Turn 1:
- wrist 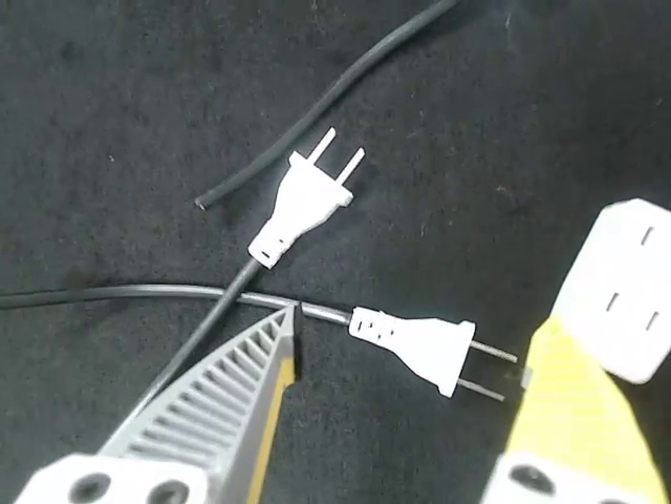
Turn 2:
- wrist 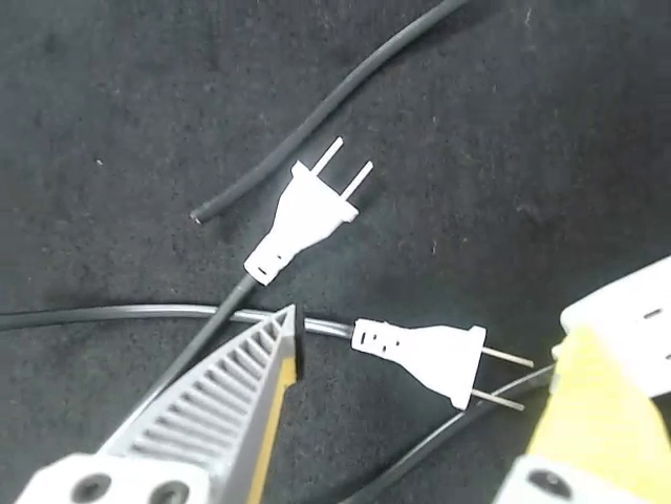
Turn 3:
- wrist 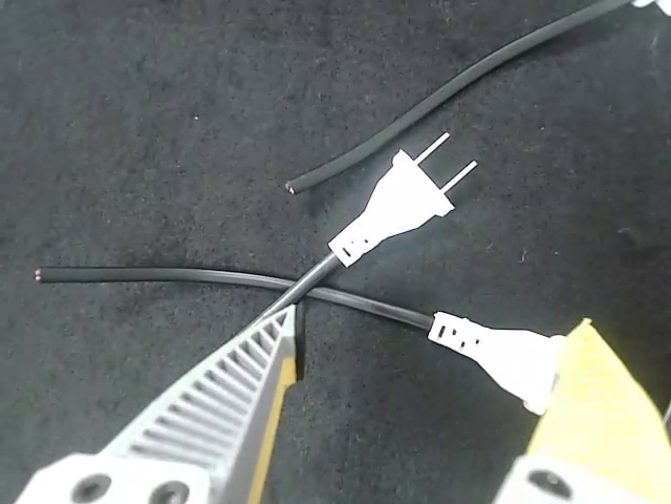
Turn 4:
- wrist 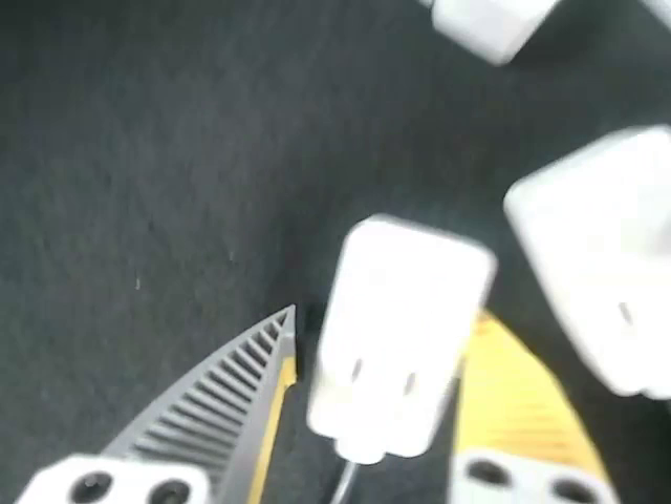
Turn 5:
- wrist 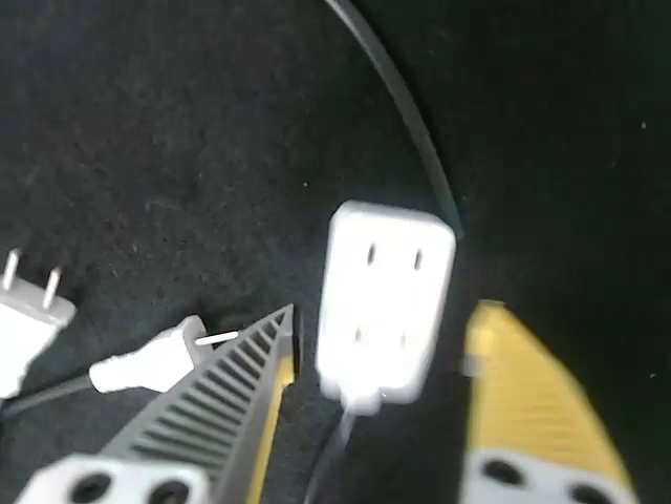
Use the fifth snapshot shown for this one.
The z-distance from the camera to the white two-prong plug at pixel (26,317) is 5.6 in.
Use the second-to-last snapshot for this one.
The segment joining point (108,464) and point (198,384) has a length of 1.0 in.
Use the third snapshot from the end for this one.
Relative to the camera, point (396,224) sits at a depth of 5.8 in.
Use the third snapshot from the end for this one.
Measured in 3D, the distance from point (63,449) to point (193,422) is 4.1 in.
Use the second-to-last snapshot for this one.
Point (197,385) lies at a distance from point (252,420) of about 0.6 in.
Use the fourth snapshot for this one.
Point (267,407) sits 3.9 in from the camera.
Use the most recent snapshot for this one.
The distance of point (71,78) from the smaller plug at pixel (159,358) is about 3.3 in.
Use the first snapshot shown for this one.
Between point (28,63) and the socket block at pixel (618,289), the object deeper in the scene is point (28,63).
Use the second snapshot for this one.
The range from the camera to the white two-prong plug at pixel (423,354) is 5.7 in.
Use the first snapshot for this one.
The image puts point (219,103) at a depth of 7.0 in.
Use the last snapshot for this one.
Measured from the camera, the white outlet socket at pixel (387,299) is 5.4 in away.
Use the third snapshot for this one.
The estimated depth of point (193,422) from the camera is 3.4 in.
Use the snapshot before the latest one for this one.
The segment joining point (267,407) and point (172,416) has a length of 0.8 in.
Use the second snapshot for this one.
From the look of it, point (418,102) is 6.2 in from the camera.
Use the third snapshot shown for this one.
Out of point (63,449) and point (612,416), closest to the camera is point (612,416).
